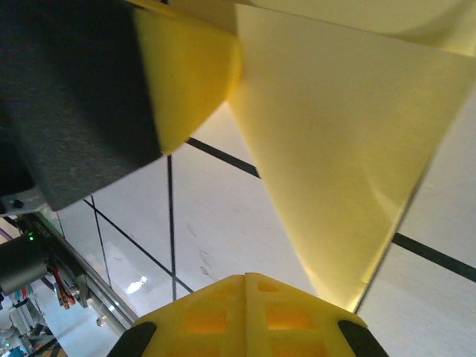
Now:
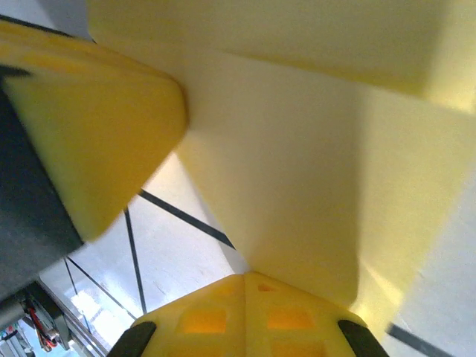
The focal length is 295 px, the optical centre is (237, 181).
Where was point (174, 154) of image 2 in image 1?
[226, 102]
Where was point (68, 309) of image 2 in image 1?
[91, 267]
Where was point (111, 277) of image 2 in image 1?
[144, 229]
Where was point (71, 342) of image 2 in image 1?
[89, 300]
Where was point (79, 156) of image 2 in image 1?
[175, 73]
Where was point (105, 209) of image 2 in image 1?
[184, 122]
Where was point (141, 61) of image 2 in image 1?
[205, 17]
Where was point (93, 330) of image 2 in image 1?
[114, 285]
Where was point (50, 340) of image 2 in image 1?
[71, 297]
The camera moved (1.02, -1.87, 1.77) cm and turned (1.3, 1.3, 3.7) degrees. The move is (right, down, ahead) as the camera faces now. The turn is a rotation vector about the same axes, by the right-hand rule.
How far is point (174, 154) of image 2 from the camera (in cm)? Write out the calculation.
In image 1: (226, 102)
Lens distortion: small
Without the rotation = (226, 102) rotated by (-1.3, -1.3, -3.7) degrees = (215, 110)
Shift in y = 110 − 154 = -44 px
Pixels from centre = 110 − 181 = -71 px
Depth = (focal length × move down − pixels from centre × move ahead) ÷ shift = (295 × (-1.87) − (-71) × 1.77) ÷ (-44) = (-551.65 − (-125.67)) ÷ (-44) = -425.98 ÷ (-44) = 9.7 cm
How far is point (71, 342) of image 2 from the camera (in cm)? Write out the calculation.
In image 1: (89, 300)
Lens distortion: small
Without the rotation = (89, 300) rotated by (-1.3, -1.3, -3.7) degrees = (87, 319)
Shift in y = 319 − 342 = -23 px
Pixels from centre = 319 − 181 = 138 px
Depth = (focal length × move down − pixels from centre × move ahead) ÷ shift = (295 × (-1.87) − 138 × 1.77) ÷ (-23) = (-551.65 − 244.26) ÷ (-23) = -795.91 ÷ (-23) = 34.6 cm
